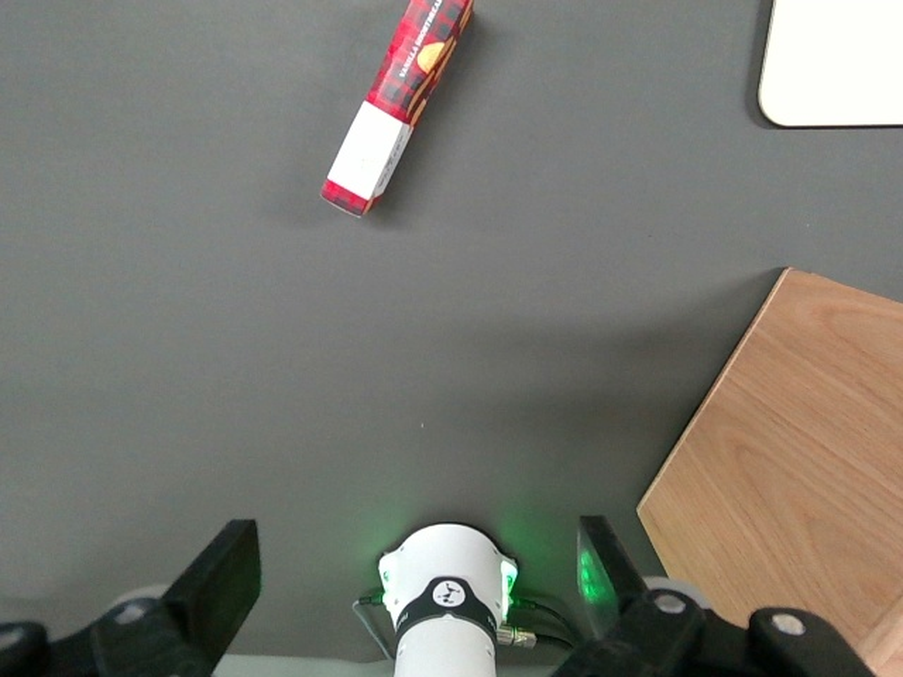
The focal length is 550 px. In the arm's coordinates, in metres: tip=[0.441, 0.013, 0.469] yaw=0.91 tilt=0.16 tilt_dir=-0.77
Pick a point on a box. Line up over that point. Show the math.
Box: pixel (431, 27)
Going straight down, the gripper lands at: (448, 257)
Offset right in the image ~ -0.010 m
Offset up in the image ~ 0.205 m
Image right, in the arm's axes = (cos(yaw), sin(yaw)) = (cos(0.91), sin(0.91)) = (0.614, 0.790)
Image up, in the arm's axes = (-sin(yaw), cos(yaw)) = (-0.790, 0.614)
Move = offset right * image right + offset up * image up = -0.010 * (0.614, 0.790) + 0.205 * (-0.790, 0.614) = (-0.168, 0.118) m
Target = tip + move = (0.441, 0.013) + (-0.168, 0.118) = (0.273, 0.131) m
Length of the move = sqrt((-0.168)**2 + 0.118**2) = 0.205 m
Lined up before the move (within 0.02 m)? 0.205 >= 0.02, so no
